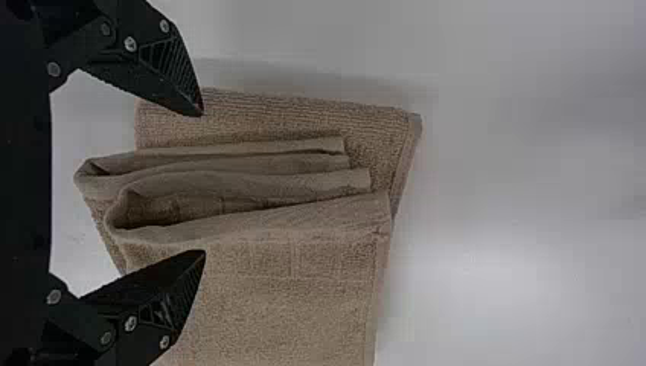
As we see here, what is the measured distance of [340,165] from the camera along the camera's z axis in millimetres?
208

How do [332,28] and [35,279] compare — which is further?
[332,28]

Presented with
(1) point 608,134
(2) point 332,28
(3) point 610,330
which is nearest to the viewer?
(2) point 332,28

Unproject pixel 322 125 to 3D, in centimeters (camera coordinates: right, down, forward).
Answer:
(-0.4, -3.5, 20.6)

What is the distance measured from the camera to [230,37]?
0.197 m

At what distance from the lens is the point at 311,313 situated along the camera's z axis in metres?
0.245

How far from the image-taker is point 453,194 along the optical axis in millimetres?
241

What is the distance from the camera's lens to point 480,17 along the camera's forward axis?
0.192 metres

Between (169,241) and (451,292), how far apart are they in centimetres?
22.4

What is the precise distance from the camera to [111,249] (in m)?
0.223

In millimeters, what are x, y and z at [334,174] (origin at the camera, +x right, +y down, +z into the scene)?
(4, -4, 205)

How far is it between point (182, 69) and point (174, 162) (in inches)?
2.72

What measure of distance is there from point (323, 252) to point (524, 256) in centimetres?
16.6

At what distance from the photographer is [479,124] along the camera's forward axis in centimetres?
22.0

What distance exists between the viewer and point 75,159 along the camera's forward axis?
0.751 feet

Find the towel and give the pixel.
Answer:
(267, 298)

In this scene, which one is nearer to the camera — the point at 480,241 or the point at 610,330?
the point at 480,241

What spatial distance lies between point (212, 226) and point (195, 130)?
60mm
